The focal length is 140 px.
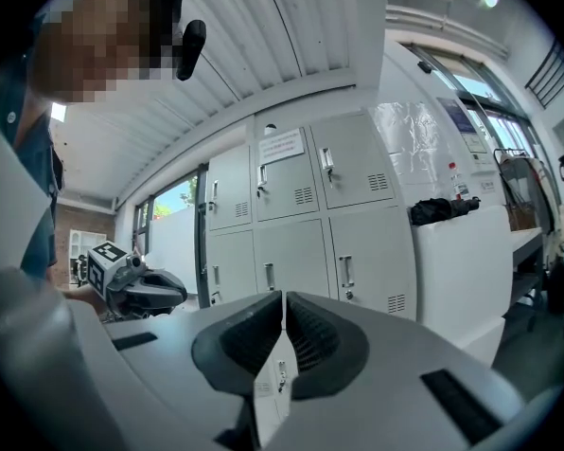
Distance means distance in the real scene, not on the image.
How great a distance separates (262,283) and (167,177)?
2.587 meters

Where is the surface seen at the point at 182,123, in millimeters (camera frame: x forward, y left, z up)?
(1412, 1330, 1338)

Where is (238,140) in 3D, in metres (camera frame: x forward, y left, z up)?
(1.561, 0.533, 1.042)

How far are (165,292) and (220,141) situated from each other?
6.094 feet

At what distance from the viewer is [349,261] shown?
48.3 centimetres

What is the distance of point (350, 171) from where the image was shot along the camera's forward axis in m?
0.519

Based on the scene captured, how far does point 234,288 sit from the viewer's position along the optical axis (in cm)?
62.9

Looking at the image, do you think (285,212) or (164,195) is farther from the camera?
(164,195)

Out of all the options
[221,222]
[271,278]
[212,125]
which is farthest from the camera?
[212,125]

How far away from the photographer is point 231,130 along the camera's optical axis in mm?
1405

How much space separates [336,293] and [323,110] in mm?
1523

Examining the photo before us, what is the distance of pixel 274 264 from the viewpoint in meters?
0.576

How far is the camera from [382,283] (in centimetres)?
43.3

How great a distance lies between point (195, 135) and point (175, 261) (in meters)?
1.901

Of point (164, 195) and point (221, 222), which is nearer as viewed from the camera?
point (221, 222)

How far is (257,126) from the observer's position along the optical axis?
1.339 metres

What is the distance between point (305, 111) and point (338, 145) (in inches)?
40.28

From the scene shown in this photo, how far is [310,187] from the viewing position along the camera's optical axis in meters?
0.567

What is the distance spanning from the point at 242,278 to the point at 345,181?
604 millimetres

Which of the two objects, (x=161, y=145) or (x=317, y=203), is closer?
(x=317, y=203)

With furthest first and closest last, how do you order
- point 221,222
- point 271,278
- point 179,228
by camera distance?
point 179,228 → point 221,222 → point 271,278

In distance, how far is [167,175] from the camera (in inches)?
76.98

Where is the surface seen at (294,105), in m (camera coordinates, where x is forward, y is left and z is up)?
(1.239, -0.136, 1.270)
